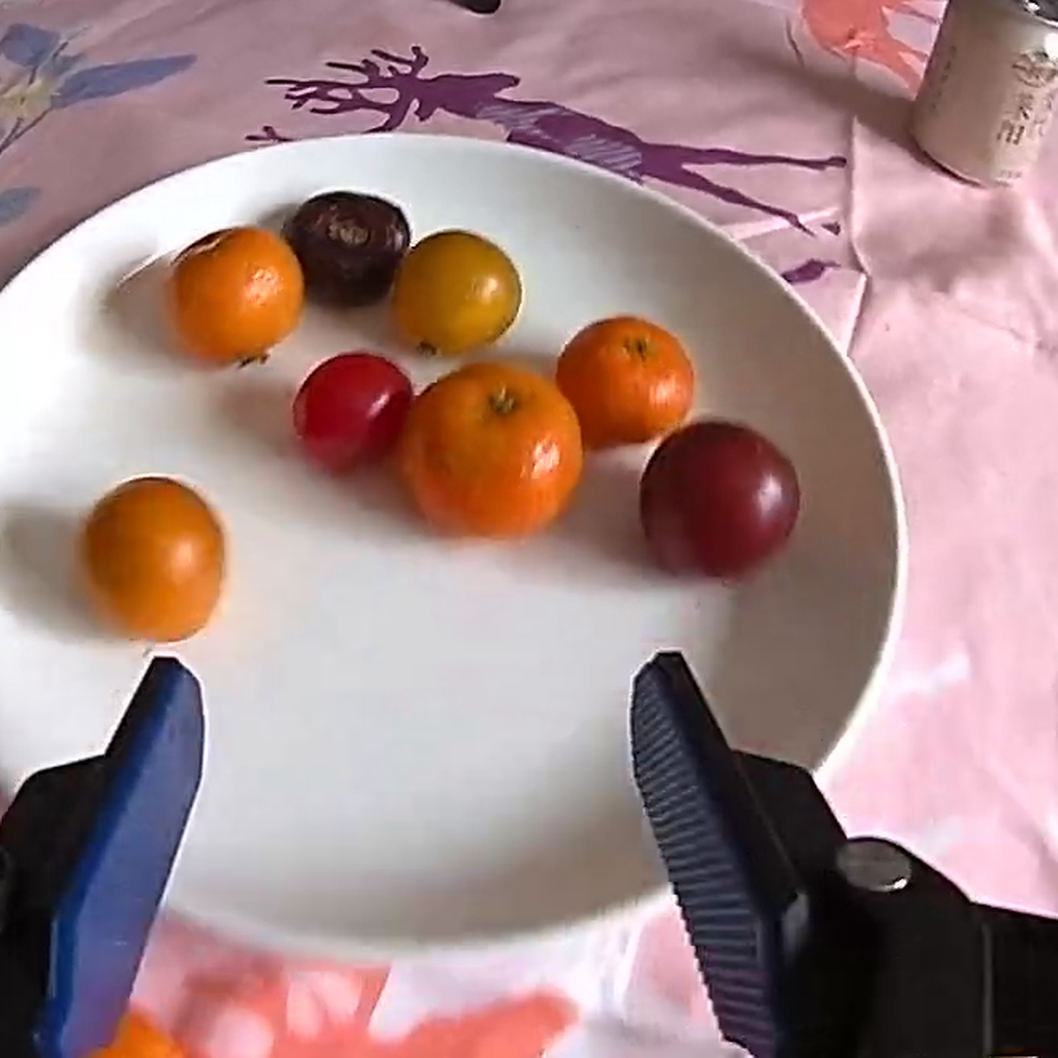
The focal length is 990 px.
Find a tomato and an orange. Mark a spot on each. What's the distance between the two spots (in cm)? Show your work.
Tomato: at (352, 405), depth ≈ 25.5 cm
Orange: at (495, 434), depth ≈ 23.7 cm
Offset in the image plane ≈ 3.6 cm
Depth offset = 25.5 − 23.7 = 1.8 cm
Total distance = √(offset in the image plane² + depth offset²) = √(3.6² + 1.8²) = 4.0 cm
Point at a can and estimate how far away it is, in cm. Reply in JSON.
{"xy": [1001, 60], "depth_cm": 34.6}
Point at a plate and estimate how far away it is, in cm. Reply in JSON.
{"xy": [415, 701], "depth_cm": 22.7}
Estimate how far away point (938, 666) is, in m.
0.24
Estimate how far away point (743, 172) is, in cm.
37.5
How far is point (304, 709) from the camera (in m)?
0.23
